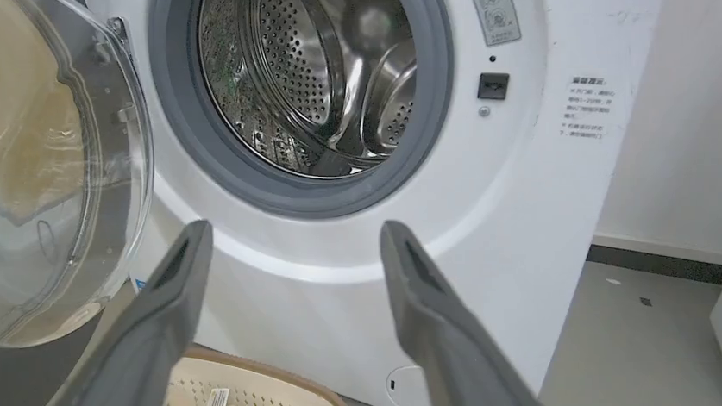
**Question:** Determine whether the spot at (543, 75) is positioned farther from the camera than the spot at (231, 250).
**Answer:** no

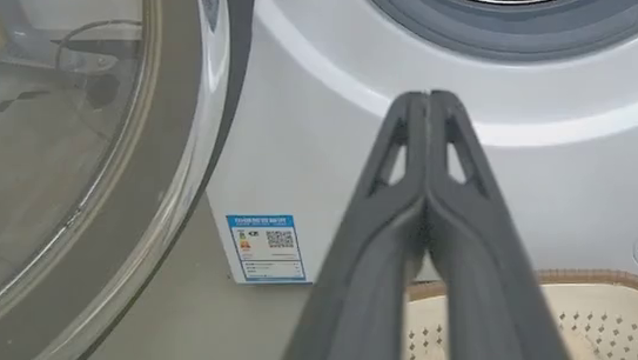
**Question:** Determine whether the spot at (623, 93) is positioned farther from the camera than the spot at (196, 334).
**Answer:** no

